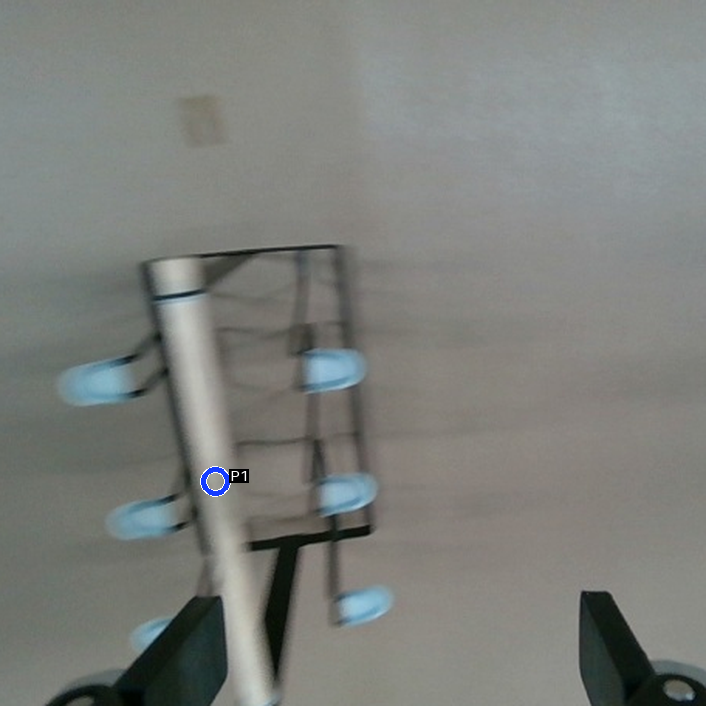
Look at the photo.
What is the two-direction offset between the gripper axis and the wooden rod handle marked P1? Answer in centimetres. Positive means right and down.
-9.4, -0.5

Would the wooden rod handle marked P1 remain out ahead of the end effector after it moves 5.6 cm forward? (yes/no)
yes

